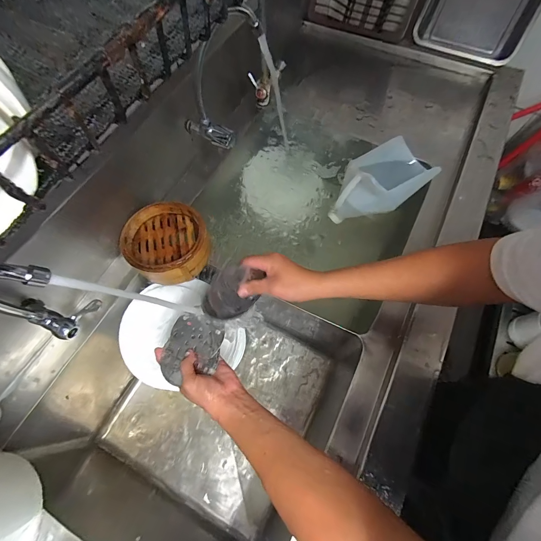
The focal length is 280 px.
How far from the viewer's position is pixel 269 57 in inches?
20.49

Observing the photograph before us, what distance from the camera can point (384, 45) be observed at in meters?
0.892

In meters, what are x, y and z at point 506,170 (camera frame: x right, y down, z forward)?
(0.937, -0.395, 1.131)

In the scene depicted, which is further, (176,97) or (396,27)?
(396,27)

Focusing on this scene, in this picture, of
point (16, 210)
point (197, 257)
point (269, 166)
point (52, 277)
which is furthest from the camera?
point (269, 166)

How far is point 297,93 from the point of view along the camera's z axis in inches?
31.55

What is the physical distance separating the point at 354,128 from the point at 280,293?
1.817ft

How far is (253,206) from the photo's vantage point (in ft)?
2.200

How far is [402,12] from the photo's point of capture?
848mm

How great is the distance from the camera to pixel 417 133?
2.598ft

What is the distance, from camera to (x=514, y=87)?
2.640ft

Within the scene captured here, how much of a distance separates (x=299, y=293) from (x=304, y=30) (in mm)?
974

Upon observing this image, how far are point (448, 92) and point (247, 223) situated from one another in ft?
2.554

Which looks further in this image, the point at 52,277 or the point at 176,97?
the point at 176,97

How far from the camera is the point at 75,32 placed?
0.209 metres

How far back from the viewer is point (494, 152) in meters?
0.686

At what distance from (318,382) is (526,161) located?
44.05 inches

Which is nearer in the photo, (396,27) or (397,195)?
(397,195)

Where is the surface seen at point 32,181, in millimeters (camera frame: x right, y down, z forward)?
(-128, -48, 154)

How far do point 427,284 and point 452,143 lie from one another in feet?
1.965

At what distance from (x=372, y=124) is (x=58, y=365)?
0.922 meters

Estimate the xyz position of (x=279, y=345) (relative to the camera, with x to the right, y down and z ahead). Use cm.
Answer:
(2.6, 21.8, 83.0)

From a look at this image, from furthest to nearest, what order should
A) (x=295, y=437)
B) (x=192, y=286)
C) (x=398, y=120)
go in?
(x=398, y=120), (x=192, y=286), (x=295, y=437)
